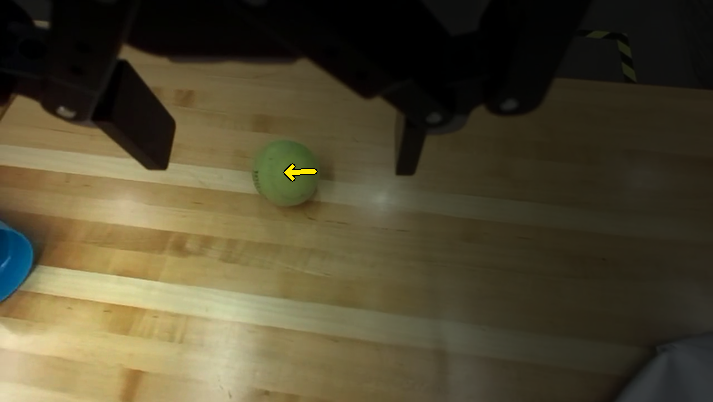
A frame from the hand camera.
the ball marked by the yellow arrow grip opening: 64 mm
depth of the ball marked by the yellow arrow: 377 mm
